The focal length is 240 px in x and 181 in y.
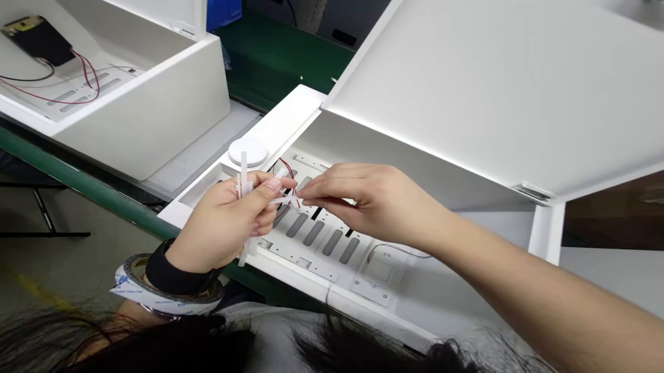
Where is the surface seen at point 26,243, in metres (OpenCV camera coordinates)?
(-1.431, 0.371, 0.931)

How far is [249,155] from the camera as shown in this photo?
0.26 metres

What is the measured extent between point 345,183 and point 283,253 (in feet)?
1.15

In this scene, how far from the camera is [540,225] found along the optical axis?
1.258 feet

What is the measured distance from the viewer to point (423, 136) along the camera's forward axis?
0.35m

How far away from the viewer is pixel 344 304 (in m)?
0.26

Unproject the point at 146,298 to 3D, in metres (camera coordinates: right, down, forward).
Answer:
(-0.133, 0.107, 0.166)

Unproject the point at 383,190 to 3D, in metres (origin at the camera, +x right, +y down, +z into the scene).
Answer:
(0.036, 0.003, 0.187)

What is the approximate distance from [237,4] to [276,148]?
0.75 metres

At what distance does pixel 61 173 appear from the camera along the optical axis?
0.39 metres

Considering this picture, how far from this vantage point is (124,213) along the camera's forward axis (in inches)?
16.54

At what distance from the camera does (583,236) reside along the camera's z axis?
0.74 metres

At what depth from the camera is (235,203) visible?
0.639 ft

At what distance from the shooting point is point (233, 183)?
0.695ft

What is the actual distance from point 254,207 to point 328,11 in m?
1.00
